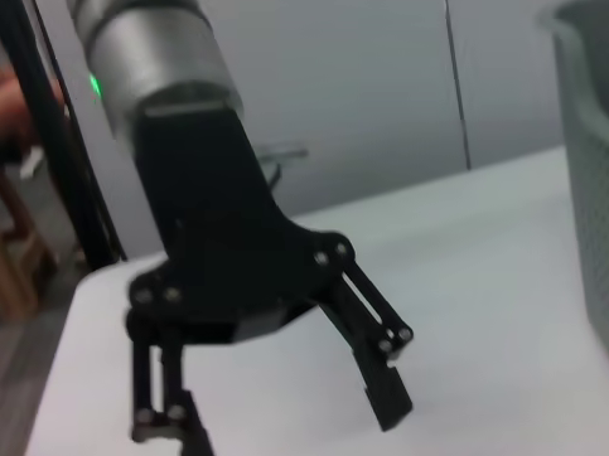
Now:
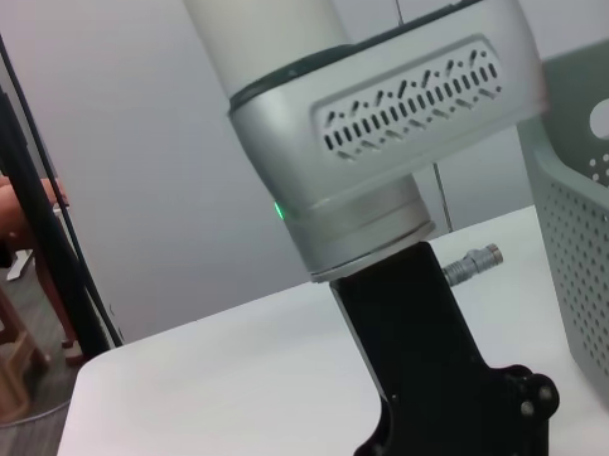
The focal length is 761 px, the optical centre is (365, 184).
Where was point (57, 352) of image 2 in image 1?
[67, 254]
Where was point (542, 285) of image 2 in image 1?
[562, 236]
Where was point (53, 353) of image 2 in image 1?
[63, 254]
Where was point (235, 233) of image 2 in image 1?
hidden
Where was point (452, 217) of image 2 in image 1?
[471, 152]
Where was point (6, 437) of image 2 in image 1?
[14, 335]
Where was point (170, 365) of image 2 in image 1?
hidden
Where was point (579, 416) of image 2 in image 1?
[591, 381]
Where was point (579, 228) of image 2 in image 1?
out of view
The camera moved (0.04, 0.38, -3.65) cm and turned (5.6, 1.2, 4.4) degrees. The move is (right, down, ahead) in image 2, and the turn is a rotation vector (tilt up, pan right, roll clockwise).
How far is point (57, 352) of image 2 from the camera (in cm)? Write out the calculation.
Match in image 1: (67, 254)
Lens distortion: small
Without the rotation = (67, 254) rotated by (-5.6, -1.2, -4.4) degrees = (53, 355)
Parallax in x = 53 - 57 = -4 px, too small to triangulate
Depth by eye ≈ 271.5 cm
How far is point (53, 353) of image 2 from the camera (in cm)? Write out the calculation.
Match in image 1: (63, 254)
Lens distortion: small
Without the rotation = (63, 254) rotated by (-5.6, -1.2, -4.4) degrees = (49, 355)
Parallax in x = 49 - 53 = -4 px, too small to triangulate
Depth by eye ≈ 271.1 cm
